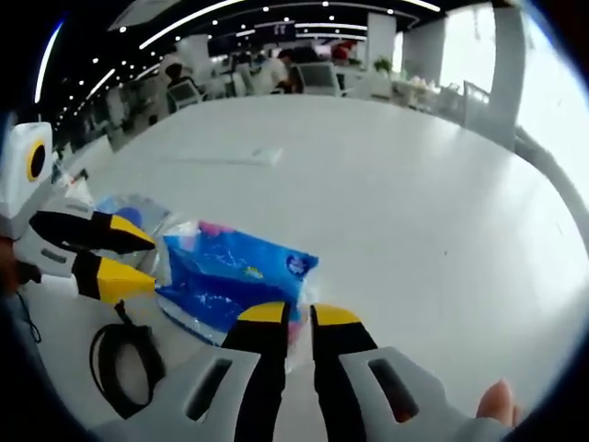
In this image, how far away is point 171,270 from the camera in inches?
5.66

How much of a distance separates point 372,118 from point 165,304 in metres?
0.608

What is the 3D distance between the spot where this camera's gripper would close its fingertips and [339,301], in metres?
0.035

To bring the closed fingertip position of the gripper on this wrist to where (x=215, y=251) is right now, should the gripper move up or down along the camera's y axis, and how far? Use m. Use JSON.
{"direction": "up", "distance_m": 0.025}

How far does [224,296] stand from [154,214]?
0.174m

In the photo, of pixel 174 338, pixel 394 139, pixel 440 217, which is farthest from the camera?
pixel 394 139

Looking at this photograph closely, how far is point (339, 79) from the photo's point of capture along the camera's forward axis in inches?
76.07

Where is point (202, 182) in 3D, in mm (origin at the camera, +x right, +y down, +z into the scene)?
(-149, -54, 277)

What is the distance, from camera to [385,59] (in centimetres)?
216.5

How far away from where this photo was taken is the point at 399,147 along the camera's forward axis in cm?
34.7

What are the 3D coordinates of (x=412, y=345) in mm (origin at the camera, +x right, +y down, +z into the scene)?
(94, 105, 114)

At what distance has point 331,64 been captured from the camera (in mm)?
1450

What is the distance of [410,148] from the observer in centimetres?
35.0

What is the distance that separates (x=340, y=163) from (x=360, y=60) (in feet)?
18.325

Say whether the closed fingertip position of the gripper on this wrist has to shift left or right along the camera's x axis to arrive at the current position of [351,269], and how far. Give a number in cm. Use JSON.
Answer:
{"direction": "right", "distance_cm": 3.7}

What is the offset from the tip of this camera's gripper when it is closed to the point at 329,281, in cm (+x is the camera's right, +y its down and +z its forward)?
(1.6, 0.1, 3.6)

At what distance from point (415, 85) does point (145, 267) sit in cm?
326.2

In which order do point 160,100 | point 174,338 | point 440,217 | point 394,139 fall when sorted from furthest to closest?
1. point 160,100
2. point 394,139
3. point 440,217
4. point 174,338

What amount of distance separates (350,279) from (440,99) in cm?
222.9

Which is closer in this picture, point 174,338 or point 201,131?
point 174,338

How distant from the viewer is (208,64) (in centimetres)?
316.5

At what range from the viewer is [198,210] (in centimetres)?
23.3

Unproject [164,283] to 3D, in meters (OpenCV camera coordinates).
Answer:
(-0.124, 0.061, 0.143)

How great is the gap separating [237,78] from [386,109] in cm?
337.6

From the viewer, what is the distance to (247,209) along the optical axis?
0.757 feet

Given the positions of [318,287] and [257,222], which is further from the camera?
[257,222]

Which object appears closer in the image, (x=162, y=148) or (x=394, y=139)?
(x=394, y=139)
